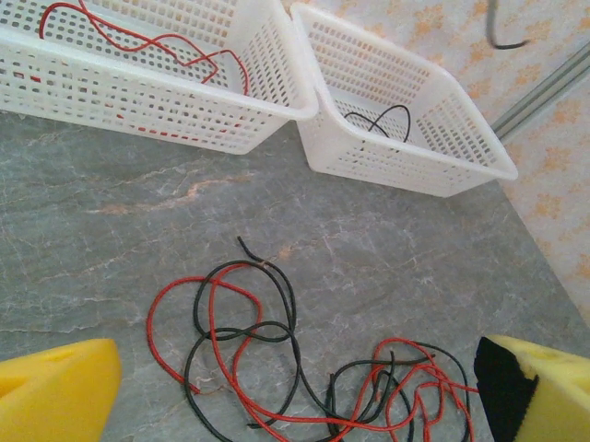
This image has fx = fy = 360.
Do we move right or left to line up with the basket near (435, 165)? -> Hmm, right.
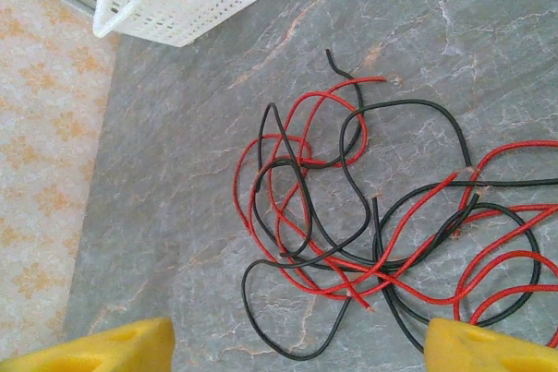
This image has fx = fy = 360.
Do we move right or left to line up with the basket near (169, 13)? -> Hmm, left.
